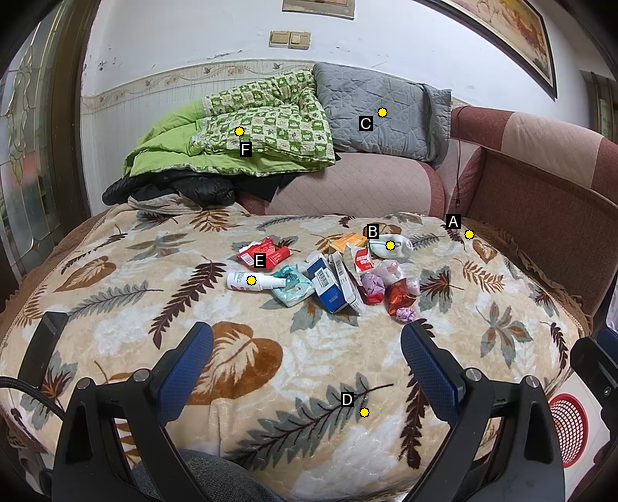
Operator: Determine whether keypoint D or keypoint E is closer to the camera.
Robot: Keypoint D is closer.
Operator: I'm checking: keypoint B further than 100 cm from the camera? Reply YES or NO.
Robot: NO.
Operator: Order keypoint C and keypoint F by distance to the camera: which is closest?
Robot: That would be keypoint F.
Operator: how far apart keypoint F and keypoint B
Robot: Close to 55.6 cm.
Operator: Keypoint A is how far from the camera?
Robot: Keypoint A sits about 70.5 cm away.
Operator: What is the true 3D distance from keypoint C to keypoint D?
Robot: 95.9 cm or so.
